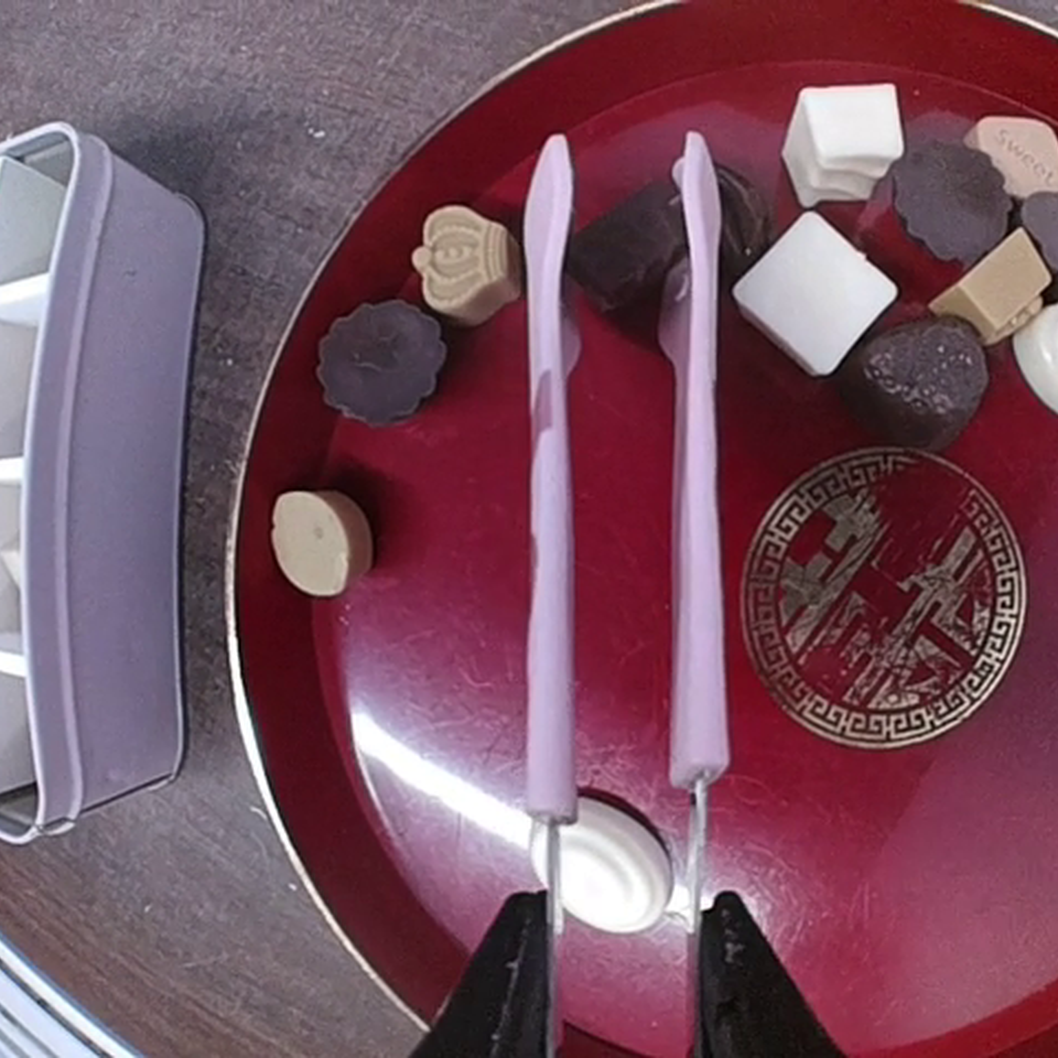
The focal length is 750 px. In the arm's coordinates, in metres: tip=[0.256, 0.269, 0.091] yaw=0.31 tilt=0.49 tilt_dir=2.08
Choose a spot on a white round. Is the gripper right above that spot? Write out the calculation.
White round: at (607, 867)
Spot straight below the gripper: (657, 776)
Error right in the picture ≈ -0.011 m
Error up in the picture ≈ -0.018 m
Picture right, in the arm's axes = (cos(yaw), sin(yaw)) = (cos(0.31), sin(0.31)) = (0.952, 0.305)
Picture up, in the arm's axes = (-sin(yaw), cos(yaw)) = (-0.305, 0.952)
Move = error right · picture right + error up · picture up = -0.011 · (0.952, 0.305) + (-0.018) · (-0.305, 0.952) = (-0.005, -0.020) m
Goal = tip + move = (0.256, 0.269) + (-0.005, -0.020) = (0.251, 0.249) m
Length of the move = √((-0.005)² + (-0.020)²) = 0.021 m
Lined up (within 0.02 m)? 0.021 ≥ 0.02, so no
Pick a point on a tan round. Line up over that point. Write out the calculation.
Tan round: at (320, 541)
Spot straight below the gripper: (657, 776)
Error right in the picture ≈ -0.073 m
Error up in the picture ≈ 0.056 m
Picture right, in the arm's axes = (cos(yaw), sin(yaw)) = (cos(0.31), sin(0.31)) = (0.952, 0.305)
Picture up, in the arm's axes = (-sin(yaw), cos(yaw)) = (-0.305, 0.952)
Move = error right · picture right + error up · picture up = -0.073 · (0.952, 0.305) + 0.056 · (-0.305, 0.952) = (-0.087, 0.031) m
Goal = tip + move = (0.256, 0.269) + (-0.087, 0.031) = (0.169, 0.300) m
Length of the move = √((-0.087)² + 0.031²) = 0.092 m
Already lined up (within 0.02 m)? 0.092 ≥ 0.02, so no
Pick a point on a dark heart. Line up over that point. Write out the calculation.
Dark heart: at (911, 382)
Spot straight below the gripper: (657, 776)
Error right in the picture ≈ 0.057 m
Error up in the picture ≈ 0.087 m
Picture right, in the arm's axes = (cos(yaw), sin(yaw)) = (cos(0.31), sin(0.31)) = (0.952, 0.305)
Picture up, in the arm's axes = (-sin(yaw), cos(yaw)) = (-0.305, 0.952)
Move = error right · picture right + error up · picture up = 0.057 · (0.952, 0.305) + 0.087 · (-0.305, 0.952) = (0.028, 0.100) m
Goal = tip + move = (0.256, 0.269) + (0.028, 0.100) = (0.284, 0.369) m
Length of the move = √(0.028² + 0.100²) = 0.104 m
Already lined up (within 0.02 m)? 0.104 ≥ 0.02, so no
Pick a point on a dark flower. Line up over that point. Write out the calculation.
Dark flower: at (384, 360)
Spot straight below the gripper: (657, 776)
Error right in the picture ≈ -0.057 m
Error up in the picture ≈ 0.096 m
Picture right, in the arm's axes = (cos(yaw), sin(yaw)) = (cos(0.31), sin(0.31)) = (0.952, 0.305)
Picture up, in the arm's axes = (-sin(yaw), cos(yaw)) = (-0.305, 0.952)
Move = error right · picture right + error up · picture up = -0.057 · (0.952, 0.305) + 0.096 · (-0.305, 0.952) = (-0.084, 0.074) m
Goal = tip + move = (0.256, 0.269) + (-0.084, 0.074) = (0.172, 0.343) m
Length of the move = √((-0.084)² + 0.074²) = 0.112 m
Already lined up (within 0.02 m)? 0.112 ≥ 0.02, so no
